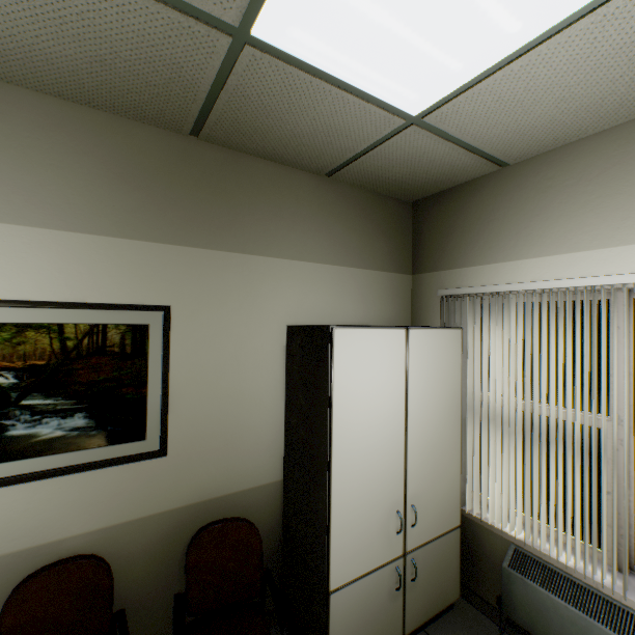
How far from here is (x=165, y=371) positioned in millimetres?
1974

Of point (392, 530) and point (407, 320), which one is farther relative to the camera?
point (407, 320)

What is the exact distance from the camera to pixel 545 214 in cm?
219

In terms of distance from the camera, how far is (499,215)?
2.44 metres

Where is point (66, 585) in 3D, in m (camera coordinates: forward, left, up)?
(1.66, 1.24, -1.33)

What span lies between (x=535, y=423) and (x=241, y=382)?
1957mm

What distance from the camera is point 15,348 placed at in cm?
163

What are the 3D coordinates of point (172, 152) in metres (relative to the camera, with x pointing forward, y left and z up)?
(2.02, 0.88, 1.01)

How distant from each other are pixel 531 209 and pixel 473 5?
1462mm

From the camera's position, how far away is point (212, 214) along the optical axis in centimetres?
215

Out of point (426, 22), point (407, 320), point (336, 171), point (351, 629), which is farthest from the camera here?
point (407, 320)

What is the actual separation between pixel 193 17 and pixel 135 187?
3.16 feet

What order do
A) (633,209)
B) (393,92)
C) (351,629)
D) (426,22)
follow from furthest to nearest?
1. (351,629)
2. (633,209)
3. (393,92)
4. (426,22)

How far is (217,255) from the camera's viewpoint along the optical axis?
2165mm

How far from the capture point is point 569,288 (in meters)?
2.05

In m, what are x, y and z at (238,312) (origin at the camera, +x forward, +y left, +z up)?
(2.24, 0.53, 0.03)

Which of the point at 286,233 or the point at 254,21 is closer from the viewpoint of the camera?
the point at 254,21

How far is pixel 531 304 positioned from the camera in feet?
7.92

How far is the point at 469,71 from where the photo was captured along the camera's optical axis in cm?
148

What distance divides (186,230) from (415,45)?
1.52 metres

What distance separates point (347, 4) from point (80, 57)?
3.86 feet

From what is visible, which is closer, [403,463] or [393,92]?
[393,92]

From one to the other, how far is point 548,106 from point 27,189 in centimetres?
269
